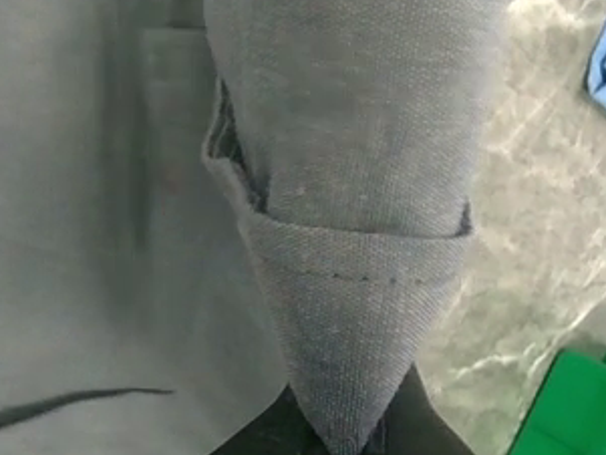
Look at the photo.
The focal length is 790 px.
Please estimate how far the surface at (540, 355) lies from the surface at (129, 341). Measure in inches. Leave out the unit. 10.0
I want to know how far the surface at (113, 234) is from the surface at (522, 45). Measure in inches. Leave out the unit. 7.8
Find which of the surface at (113, 234) and the surface at (395, 357) lies farther from the camera. surface at (113, 234)
Let me know the depth of the surface at (540, 355). Measure in inches. Leave out the unit. 17.4
Give me the range from the camera to the surface at (129, 341). Measure in inches. Leave out the unit. 11.1
Report the point-to-point distance between the surface at (556, 19) and the surface at (11, 333). Measure in inches. Leave out the unit. 10.4
